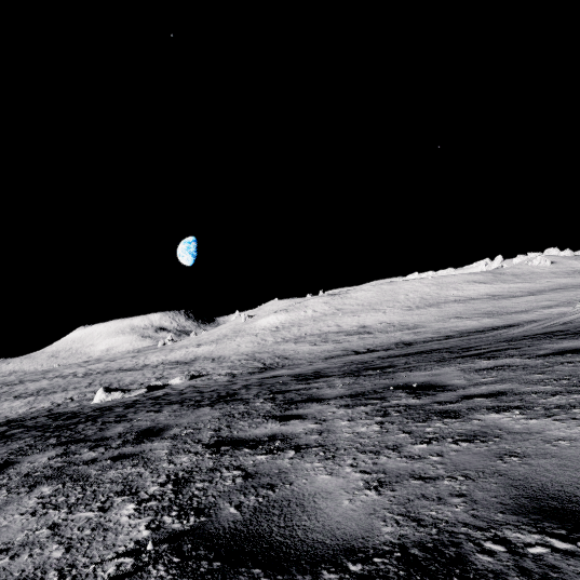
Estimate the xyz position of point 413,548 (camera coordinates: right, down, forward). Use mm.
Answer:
(487, 1025, 1389)

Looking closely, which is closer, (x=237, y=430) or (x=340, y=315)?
(x=237, y=430)

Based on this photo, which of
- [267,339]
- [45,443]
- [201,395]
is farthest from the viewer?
[267,339]

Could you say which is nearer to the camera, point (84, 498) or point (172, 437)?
point (84, 498)

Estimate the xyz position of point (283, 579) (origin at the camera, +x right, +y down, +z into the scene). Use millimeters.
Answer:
(-25, 1114, 1350)

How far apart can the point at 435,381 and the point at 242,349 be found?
179ft

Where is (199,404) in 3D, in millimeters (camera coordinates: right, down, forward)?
(-2207, 2803, 8462)

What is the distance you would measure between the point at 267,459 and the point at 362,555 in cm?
163

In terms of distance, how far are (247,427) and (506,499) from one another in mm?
3312

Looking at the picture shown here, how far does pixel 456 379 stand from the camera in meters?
5.00

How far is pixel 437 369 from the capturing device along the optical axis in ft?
20.6

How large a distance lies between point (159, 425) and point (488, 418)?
5.26 m

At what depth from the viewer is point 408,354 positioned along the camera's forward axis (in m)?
11.9

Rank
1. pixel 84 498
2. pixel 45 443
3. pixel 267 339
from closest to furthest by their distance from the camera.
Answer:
pixel 84 498 → pixel 45 443 → pixel 267 339

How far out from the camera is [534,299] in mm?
46500

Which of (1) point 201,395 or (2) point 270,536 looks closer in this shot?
(2) point 270,536

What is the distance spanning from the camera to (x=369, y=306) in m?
69.6

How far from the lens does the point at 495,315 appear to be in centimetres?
4061

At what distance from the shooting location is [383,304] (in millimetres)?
68617

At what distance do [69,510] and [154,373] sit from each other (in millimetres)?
48127

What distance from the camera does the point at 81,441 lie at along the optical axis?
592cm

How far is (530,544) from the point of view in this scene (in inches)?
50.4

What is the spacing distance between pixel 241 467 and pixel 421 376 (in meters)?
4.12
